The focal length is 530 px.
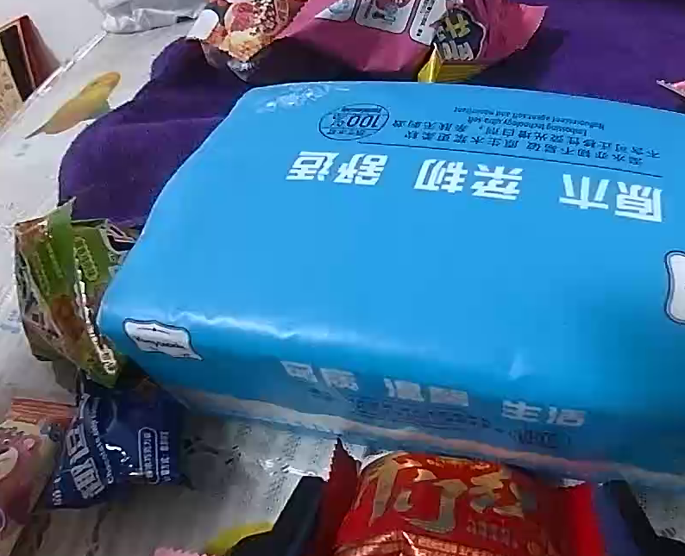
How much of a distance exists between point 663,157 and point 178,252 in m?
0.10

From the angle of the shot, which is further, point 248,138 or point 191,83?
point 191,83

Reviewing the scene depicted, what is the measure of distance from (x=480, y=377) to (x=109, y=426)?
4.07 inches

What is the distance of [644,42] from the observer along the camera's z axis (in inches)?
9.02

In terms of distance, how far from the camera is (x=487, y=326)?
8.4 centimetres

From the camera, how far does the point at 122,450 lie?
0.13 meters

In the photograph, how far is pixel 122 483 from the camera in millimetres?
124

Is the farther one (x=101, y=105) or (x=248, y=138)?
(x=101, y=105)

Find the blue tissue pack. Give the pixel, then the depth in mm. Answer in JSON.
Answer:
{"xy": [480, 303], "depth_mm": 86}

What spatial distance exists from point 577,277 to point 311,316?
47 millimetres

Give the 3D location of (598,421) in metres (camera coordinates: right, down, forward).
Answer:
(0.041, 0.023, 0.077)

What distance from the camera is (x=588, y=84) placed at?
20.8 cm

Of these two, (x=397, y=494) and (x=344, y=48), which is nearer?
(x=397, y=494)

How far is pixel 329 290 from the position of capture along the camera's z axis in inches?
3.75

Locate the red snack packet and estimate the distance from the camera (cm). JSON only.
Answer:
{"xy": [454, 545], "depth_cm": 8.5}

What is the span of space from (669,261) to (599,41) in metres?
0.21

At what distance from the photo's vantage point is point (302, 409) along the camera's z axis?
0.12 m

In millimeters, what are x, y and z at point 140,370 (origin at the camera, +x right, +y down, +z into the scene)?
(-55, 23, 134)

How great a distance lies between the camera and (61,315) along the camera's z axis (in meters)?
0.13
